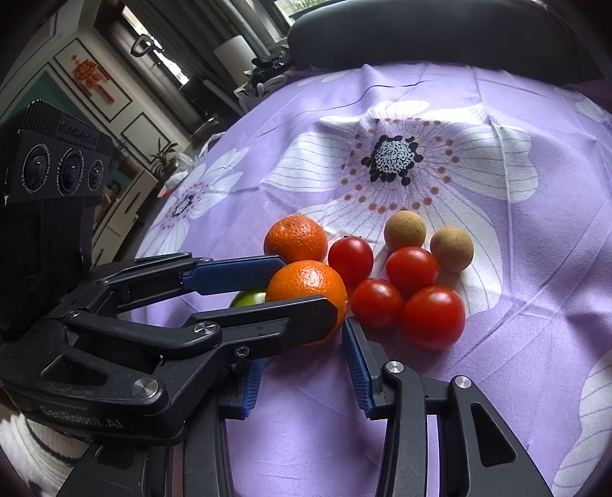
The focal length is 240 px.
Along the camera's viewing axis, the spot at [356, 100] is 27.8 centimeters out.
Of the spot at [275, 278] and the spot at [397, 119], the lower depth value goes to the spot at [275, 278].
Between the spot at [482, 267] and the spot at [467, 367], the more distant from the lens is the spot at [482, 267].
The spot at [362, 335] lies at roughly 9.8 centimeters from the camera.
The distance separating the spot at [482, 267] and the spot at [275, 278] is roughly 11.7 centimeters.
